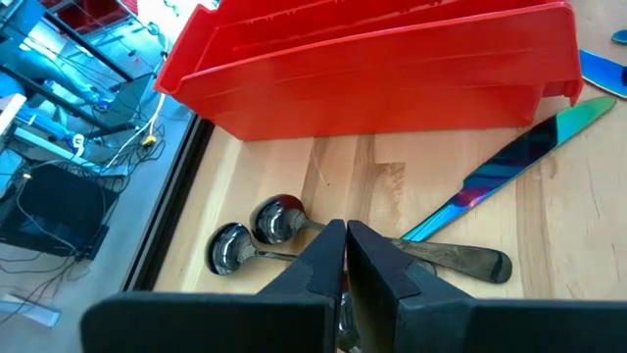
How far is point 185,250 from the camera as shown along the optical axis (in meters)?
0.304

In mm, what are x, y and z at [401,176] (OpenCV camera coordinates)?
(65, -2, 244)

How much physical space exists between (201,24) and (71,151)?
2.955 meters

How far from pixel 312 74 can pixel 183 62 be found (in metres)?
0.143

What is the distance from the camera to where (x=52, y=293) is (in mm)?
2111

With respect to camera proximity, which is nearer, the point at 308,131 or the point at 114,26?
the point at 308,131

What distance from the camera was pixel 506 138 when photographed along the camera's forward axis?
0.223 meters

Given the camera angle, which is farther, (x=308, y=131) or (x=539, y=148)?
(x=308, y=131)

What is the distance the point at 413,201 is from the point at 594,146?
0.115 metres

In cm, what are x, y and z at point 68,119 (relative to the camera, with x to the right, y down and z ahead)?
(-223.6, -54.8, 282.1)

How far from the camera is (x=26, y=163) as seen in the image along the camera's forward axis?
2189 mm

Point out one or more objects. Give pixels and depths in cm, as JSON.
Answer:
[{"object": "iridescent knife", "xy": [518, 156], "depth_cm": 21.3}]

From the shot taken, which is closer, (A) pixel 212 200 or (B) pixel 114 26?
(A) pixel 212 200

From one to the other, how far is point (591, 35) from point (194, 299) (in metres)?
0.314

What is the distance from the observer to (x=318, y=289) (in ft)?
0.198

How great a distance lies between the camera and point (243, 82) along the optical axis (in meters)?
0.241

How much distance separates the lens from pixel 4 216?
5.999 ft

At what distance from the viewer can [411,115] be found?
23.4 cm
